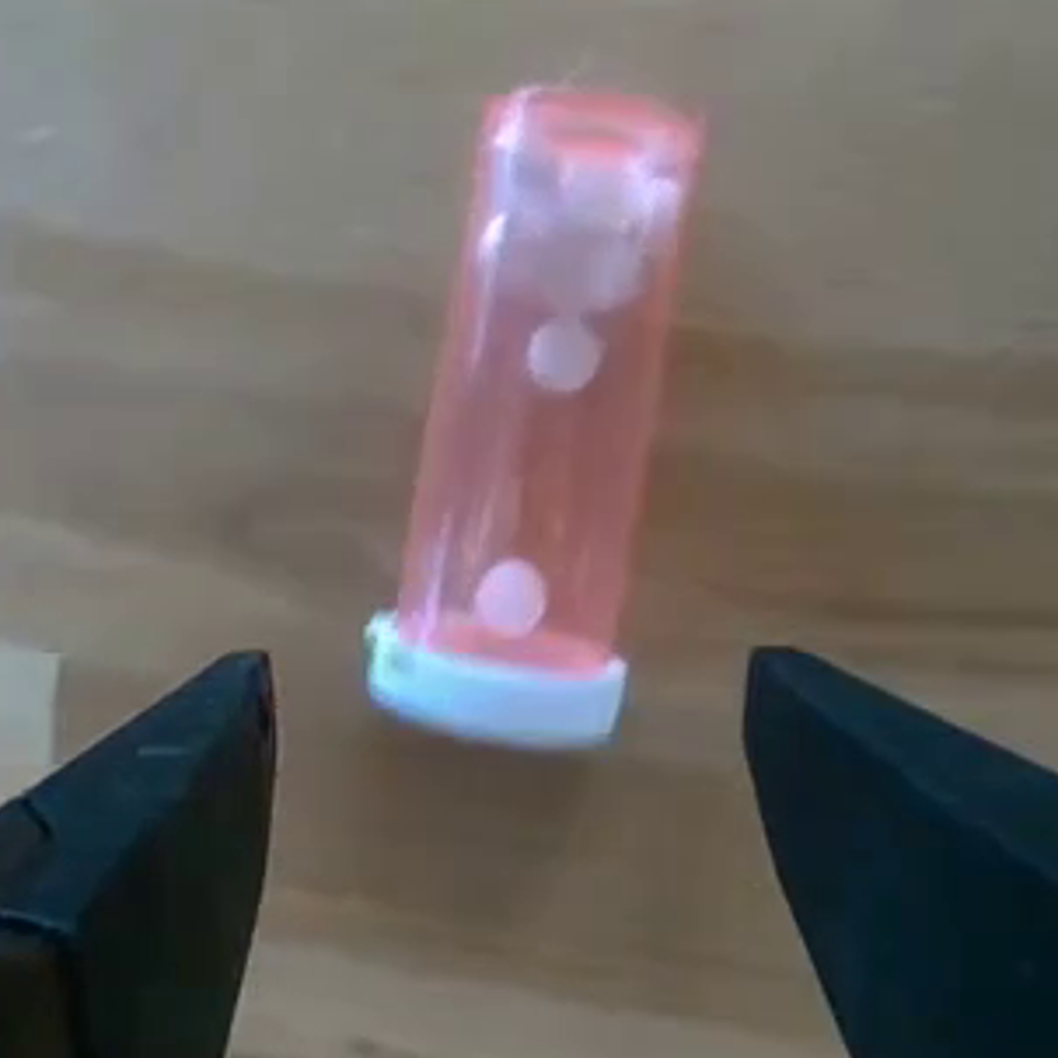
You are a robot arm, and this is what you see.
Query: Does the red-orange bottle at (529,413) fit in 5 centimetres of space side to side?
Result: Yes
Query: Work out how far the red-orange bottle at (529,413) is from the camera's viewpoint. [cm]
Result: 12.8
